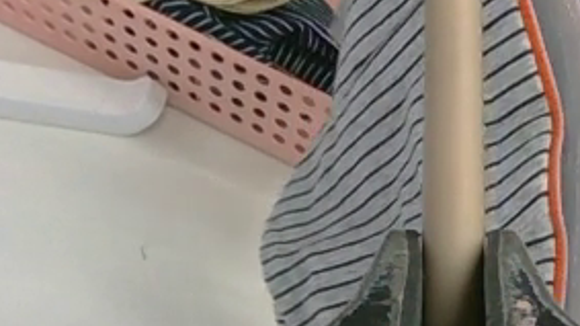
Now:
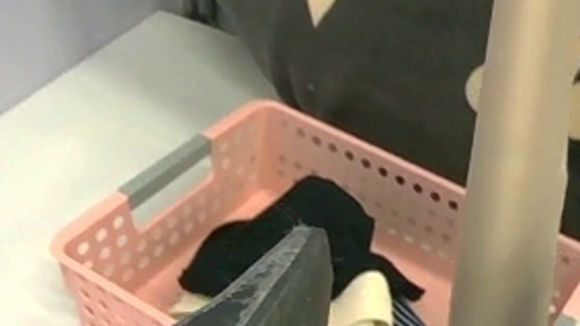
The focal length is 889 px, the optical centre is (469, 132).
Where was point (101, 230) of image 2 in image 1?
out of view
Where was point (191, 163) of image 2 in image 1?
out of view
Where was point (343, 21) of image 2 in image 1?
out of view
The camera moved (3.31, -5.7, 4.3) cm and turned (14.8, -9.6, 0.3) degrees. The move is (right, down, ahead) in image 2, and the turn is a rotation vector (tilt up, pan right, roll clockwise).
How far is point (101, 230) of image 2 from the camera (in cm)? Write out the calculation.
Match in image 1: out of view, so can't triangulate
Depth by eye ~ 56.2 cm
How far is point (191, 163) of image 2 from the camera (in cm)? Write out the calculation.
Match in image 1: out of view, so can't triangulate
Depth by eye ~ 62.2 cm
